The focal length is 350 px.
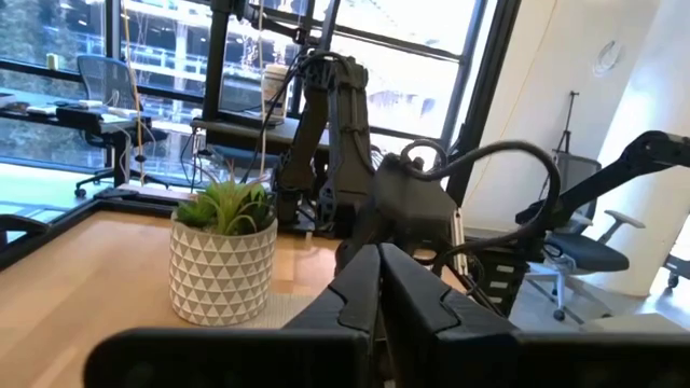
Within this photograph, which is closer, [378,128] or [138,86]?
[138,86]

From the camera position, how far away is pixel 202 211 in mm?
426

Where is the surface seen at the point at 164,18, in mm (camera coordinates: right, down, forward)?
(-1559, -1518, 2935)

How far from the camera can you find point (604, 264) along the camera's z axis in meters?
2.29

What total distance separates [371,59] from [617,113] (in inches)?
88.54

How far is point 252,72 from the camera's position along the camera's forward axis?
3054 mm

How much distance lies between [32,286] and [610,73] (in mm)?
3917

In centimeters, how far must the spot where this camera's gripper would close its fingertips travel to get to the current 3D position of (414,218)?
15.1

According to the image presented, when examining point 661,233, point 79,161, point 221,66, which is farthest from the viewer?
point 79,161

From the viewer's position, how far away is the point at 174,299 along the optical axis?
0.44 meters

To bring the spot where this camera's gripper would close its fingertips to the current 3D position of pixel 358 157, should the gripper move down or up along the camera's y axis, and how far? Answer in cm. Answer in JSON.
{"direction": "up", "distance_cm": 6.3}

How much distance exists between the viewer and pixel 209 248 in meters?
0.40

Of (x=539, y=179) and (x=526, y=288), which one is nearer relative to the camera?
(x=526, y=288)

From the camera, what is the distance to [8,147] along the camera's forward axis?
2.90 meters

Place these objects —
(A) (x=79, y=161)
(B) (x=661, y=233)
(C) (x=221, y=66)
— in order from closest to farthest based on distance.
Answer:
(C) (x=221, y=66) < (B) (x=661, y=233) < (A) (x=79, y=161)

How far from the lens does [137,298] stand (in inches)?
18.15

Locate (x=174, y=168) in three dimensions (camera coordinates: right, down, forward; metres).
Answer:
(-1.563, -0.260, 3.124)

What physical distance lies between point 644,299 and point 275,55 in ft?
11.59

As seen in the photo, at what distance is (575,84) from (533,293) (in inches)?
73.24

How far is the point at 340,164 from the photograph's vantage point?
1.245 ft

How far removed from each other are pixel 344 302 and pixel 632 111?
12.313 feet

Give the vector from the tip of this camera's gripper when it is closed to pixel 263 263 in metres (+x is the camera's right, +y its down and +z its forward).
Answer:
(-0.118, 0.065, 0.337)

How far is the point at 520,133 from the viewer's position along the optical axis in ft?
10.25

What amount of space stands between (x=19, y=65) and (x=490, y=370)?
402.2cm

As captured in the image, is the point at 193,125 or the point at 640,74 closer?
the point at 193,125

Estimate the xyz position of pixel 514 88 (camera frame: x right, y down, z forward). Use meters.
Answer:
(1.428, -0.931, 2.972)

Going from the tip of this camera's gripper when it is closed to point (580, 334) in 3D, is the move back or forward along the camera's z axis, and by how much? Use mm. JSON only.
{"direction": "back", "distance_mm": 75}
